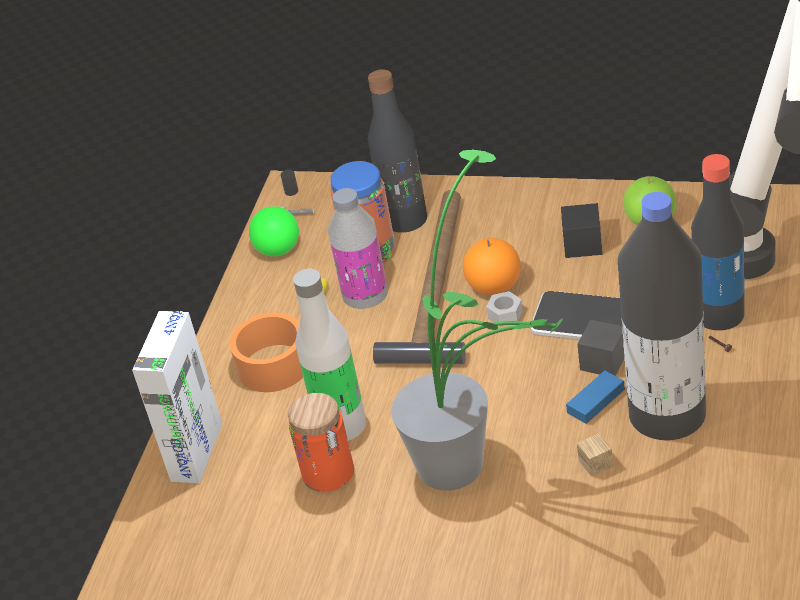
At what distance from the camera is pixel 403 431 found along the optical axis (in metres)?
1.817

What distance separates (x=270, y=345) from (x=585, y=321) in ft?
1.296

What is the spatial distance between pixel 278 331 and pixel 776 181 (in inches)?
61.81

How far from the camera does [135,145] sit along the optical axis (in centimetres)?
374.9

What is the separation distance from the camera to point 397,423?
5.997ft

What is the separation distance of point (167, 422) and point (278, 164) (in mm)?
1797

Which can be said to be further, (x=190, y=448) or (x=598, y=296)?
(x=598, y=296)

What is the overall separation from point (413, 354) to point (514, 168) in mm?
1525

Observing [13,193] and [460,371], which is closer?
[460,371]

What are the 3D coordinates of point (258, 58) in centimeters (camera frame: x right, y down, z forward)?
(-33.5, -57.1, 394.7)

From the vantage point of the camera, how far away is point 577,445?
6.107ft

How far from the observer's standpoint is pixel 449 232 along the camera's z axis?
2.181m

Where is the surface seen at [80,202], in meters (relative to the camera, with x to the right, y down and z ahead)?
(-0.693, -0.211, 3.617)

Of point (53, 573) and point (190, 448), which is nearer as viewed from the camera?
point (190, 448)

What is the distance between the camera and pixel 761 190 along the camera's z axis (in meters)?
1.986

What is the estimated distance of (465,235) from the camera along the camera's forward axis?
2206 millimetres

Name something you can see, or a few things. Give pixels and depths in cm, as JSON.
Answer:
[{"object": "bottle", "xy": [720, 247], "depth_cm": 191.7}]

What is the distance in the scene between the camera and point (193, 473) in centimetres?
192.5
